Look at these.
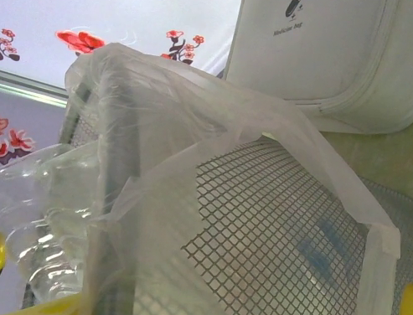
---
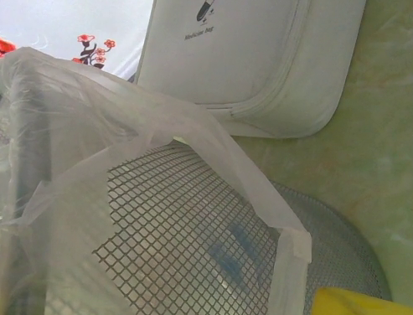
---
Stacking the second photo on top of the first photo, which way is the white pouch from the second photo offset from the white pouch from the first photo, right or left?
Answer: left
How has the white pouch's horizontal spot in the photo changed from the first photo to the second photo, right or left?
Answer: left
